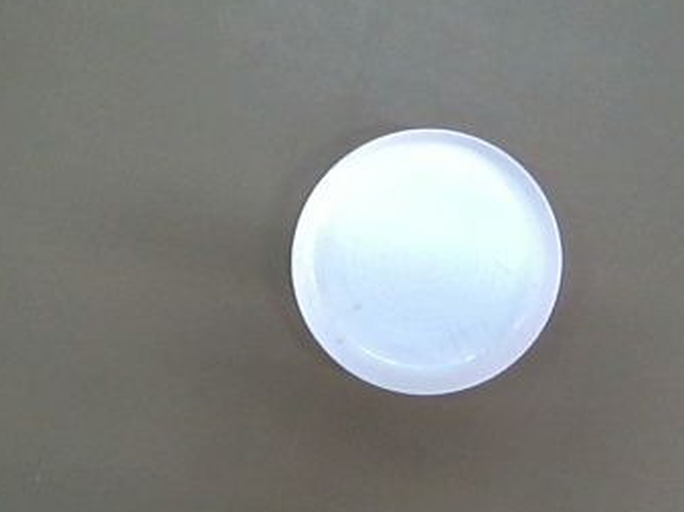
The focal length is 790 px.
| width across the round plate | 18.6 cm |
